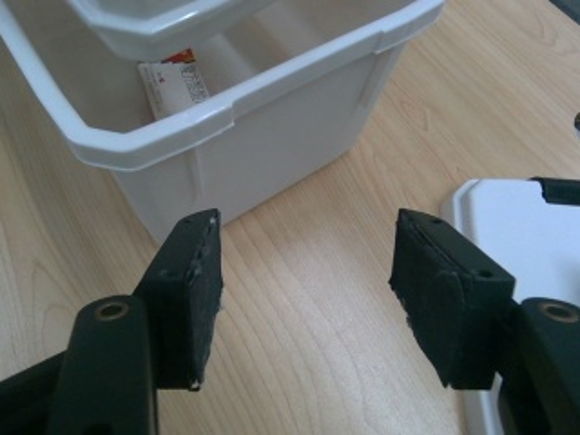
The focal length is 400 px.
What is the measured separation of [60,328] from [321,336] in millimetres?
151

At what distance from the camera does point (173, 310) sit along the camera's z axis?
7.2 cm

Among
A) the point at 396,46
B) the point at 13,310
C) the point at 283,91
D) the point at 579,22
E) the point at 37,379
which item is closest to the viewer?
the point at 37,379

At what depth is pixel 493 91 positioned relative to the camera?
1.107 feet

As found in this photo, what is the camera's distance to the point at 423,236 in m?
0.090

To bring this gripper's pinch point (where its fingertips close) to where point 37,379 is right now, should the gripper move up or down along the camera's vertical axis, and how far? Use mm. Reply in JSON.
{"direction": "down", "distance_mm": 20}

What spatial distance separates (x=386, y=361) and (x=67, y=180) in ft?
0.770

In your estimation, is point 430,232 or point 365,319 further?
point 365,319

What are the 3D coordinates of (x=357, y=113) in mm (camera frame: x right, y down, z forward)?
(40, -61, 233)

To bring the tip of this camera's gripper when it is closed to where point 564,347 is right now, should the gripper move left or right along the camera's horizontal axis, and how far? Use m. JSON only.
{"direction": "right", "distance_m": 0.037}

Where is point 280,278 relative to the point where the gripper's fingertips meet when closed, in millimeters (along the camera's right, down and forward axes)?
(-11, 31, 133)

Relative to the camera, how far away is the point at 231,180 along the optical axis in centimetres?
20.0

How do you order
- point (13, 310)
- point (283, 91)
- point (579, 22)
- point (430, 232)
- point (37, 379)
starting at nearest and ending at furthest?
point (37, 379) < point (430, 232) < point (283, 91) < point (13, 310) < point (579, 22)

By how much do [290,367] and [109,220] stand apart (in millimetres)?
146

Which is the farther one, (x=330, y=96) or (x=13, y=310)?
(x=13, y=310)

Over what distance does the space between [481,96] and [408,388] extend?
0.796 feet

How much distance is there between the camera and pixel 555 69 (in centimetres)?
35.7

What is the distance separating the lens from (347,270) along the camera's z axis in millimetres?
253

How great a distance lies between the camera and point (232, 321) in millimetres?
232

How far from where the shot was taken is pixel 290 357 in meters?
0.227

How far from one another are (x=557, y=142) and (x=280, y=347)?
0.897 feet

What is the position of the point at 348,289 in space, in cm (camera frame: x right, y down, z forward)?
(3.6, 4.5, 24.8)

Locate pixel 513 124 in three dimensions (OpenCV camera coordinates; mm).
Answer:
(181, -76, 324)

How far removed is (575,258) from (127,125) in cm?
30.7

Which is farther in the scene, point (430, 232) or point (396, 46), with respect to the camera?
point (396, 46)

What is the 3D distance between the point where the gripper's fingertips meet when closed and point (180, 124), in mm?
61

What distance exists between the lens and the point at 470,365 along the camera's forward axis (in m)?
0.076
